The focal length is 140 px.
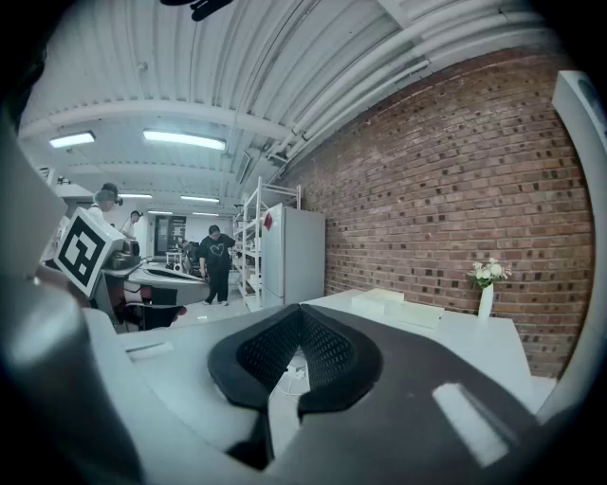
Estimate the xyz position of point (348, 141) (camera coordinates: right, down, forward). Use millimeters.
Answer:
(501, -1057, 1364)

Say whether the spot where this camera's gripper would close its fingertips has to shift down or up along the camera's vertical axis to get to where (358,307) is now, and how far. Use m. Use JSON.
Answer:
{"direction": "down", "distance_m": 0.411}

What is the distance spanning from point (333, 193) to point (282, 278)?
105.9 cm

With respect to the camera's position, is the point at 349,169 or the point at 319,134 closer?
the point at 349,169

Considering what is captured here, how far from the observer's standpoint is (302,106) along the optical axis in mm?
1467

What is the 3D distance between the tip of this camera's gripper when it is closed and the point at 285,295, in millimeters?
1244

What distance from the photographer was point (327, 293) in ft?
5.150

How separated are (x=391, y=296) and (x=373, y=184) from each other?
3.095 feet

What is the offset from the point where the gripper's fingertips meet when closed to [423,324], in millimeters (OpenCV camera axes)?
(627, 396, 432)

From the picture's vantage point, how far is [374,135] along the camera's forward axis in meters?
1.101

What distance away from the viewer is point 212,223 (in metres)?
4.337

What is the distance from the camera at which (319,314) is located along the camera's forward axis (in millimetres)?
95

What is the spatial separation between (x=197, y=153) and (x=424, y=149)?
3508mm

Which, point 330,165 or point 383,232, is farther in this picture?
point 330,165

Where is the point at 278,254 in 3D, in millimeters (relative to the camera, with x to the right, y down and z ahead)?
(-220, 150, 1260)

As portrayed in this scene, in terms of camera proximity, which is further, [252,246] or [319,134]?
[252,246]

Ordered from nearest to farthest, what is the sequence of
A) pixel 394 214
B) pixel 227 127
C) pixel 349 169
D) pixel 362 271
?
pixel 394 214 → pixel 362 271 → pixel 349 169 → pixel 227 127

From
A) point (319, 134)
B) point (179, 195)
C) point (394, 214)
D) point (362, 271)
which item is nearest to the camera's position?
point (394, 214)

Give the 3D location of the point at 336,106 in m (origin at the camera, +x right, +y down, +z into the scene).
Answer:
(0.334, -1.317, 1.118)

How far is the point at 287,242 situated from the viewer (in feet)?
4.202

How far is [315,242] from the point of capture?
4.816 ft

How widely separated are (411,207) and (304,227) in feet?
3.044

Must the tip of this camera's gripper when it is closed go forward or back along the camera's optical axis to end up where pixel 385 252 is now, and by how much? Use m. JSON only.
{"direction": "forward", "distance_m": 0.940}

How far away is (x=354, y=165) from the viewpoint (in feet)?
4.316

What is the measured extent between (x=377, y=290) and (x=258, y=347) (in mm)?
1221

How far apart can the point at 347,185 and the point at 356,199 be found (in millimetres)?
200

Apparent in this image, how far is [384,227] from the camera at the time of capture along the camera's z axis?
106.0 cm
